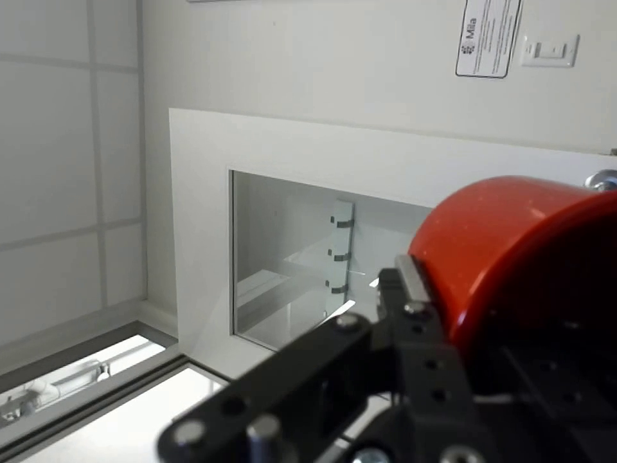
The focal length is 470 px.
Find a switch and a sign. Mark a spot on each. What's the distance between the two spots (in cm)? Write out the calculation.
Switch: pixel (550, 51), depth ≈ 122.5 cm
Sign: pixel (487, 39), depth ≈ 130.4 cm
Offset across the image ≈ 15.2 cm
Depth offset = 130.4 - 122.5 = 7.9 cm
Straight-line distance = sqrt(offset across the image^2 + depth offset^2) = sqrt(15.2^2 + 7.9^2) = 17.1 cm
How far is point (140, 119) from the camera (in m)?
2.154
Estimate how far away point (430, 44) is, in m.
1.393
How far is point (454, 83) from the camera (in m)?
1.373
